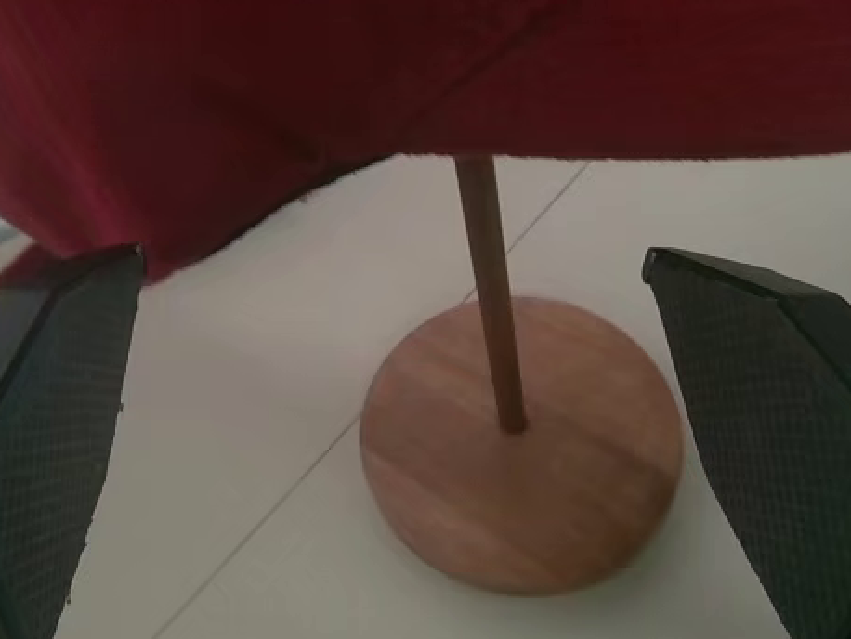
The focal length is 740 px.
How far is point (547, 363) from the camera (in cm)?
33.6
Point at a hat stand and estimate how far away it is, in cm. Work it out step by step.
Position in the image: (524, 430)
Endpoints: (373, 495), (598, 318)
Span in pixels = √((598 − 373)² + (495 − 318)²) = 286 px
Real span ≈ 13.2 cm
Depth = focal length × real span / span in pixels = 740 × 13.2 / 286 = 34.2 cm
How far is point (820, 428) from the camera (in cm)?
6.8
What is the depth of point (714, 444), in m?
0.089
